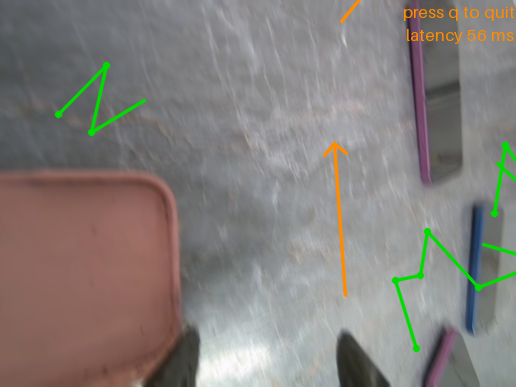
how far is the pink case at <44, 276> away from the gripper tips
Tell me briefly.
That's about 8.2 centimetres.
